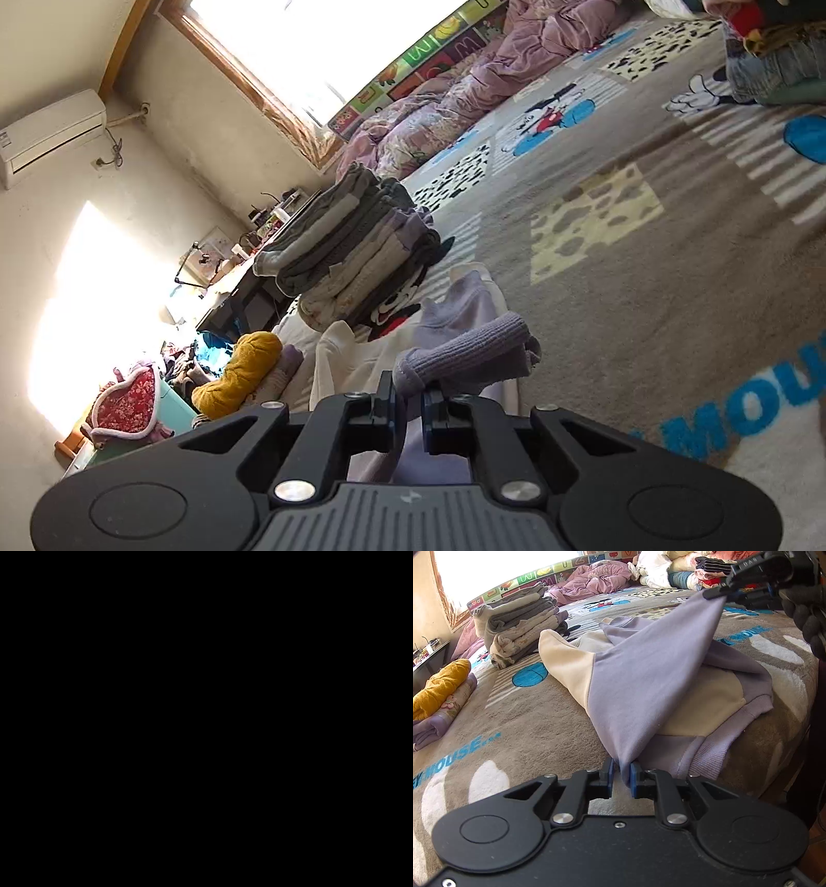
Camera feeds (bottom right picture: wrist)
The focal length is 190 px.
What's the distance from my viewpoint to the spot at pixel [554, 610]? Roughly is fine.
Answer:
approximately 48 cm
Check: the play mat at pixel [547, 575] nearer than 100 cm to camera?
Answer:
no
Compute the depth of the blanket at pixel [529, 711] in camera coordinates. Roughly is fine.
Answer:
approximately 24 cm
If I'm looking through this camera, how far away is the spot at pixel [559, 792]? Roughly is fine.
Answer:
approximately 8 cm
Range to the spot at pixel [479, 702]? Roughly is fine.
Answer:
approximately 31 cm
